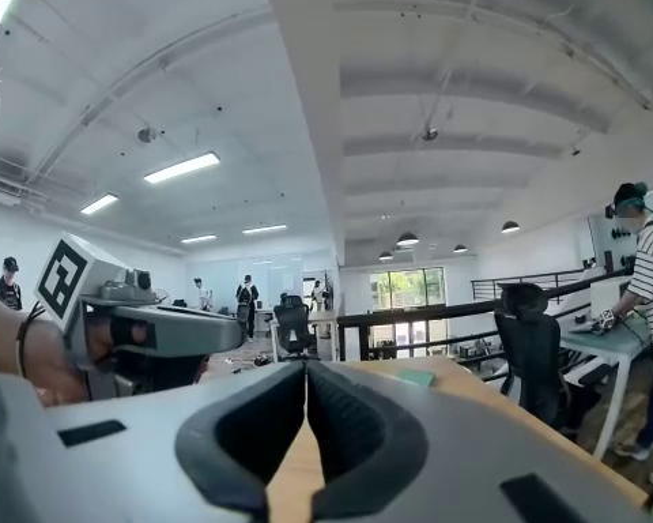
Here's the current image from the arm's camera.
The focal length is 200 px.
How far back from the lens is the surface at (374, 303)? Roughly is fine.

6.4 m

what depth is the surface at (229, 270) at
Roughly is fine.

5.7 m

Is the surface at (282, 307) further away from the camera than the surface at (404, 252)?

no

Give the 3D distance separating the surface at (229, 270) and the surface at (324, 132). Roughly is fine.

5.5 m

